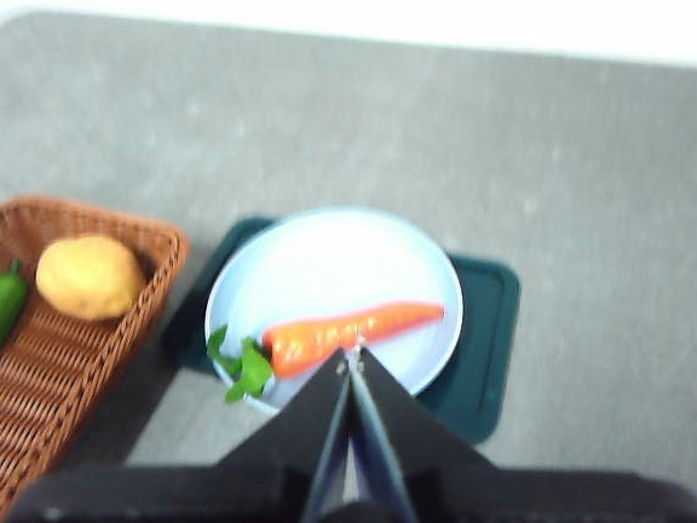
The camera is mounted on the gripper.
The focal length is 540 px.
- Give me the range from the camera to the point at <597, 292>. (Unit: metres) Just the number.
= 0.445
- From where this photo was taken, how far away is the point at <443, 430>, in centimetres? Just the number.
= 9.0
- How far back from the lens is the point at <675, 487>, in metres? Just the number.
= 0.057
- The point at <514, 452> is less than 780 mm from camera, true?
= yes
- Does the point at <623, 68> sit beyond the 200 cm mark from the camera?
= no
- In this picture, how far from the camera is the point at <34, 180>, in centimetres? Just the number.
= 60.4
